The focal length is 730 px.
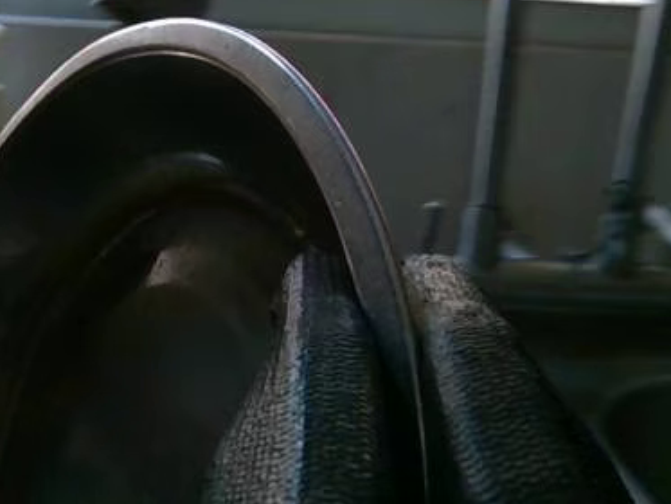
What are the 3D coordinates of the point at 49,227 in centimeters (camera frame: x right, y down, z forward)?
(-7.4, -0.6, 18.7)

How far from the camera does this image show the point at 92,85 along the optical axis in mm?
154

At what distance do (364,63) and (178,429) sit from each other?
1.227 feet

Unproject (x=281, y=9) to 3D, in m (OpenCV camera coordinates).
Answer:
(-0.040, -0.181, 0.536)

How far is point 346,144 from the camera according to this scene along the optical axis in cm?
9.2

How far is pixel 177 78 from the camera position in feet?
0.452

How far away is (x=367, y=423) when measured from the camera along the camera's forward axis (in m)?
0.065

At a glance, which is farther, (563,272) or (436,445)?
(563,272)

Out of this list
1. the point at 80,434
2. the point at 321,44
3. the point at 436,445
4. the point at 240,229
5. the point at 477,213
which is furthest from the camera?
the point at 321,44

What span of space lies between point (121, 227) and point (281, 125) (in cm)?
9.2

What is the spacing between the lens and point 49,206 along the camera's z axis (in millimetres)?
184

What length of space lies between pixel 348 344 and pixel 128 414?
0.118 m

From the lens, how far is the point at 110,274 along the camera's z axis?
0.187 m

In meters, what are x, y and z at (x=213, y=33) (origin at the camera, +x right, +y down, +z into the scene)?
(-0.020, -0.036, 0.119)

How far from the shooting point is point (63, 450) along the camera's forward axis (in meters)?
0.188

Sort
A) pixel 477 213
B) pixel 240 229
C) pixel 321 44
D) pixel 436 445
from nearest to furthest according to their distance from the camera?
pixel 436 445, pixel 240 229, pixel 477 213, pixel 321 44

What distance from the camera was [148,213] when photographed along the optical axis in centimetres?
17.9

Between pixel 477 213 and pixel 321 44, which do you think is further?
pixel 321 44

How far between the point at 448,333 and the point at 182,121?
0.314 ft

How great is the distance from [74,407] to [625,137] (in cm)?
34.7

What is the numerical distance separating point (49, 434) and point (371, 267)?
0.143 meters

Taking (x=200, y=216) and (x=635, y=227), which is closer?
(x=200, y=216)

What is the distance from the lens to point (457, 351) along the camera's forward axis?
73 mm
